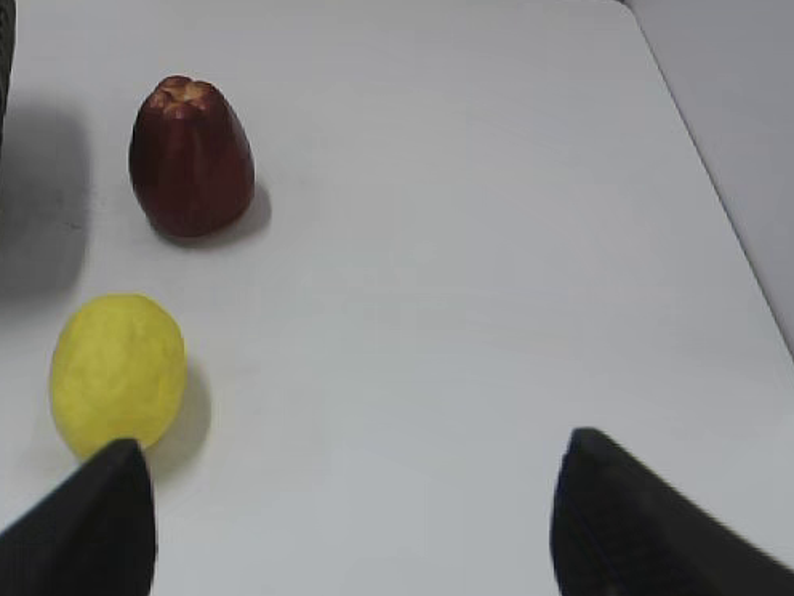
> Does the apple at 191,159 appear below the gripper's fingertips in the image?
nope
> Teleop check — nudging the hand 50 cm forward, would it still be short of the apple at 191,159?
nope
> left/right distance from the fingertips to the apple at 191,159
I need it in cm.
left: 8.3 cm
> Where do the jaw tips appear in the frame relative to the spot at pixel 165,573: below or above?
above
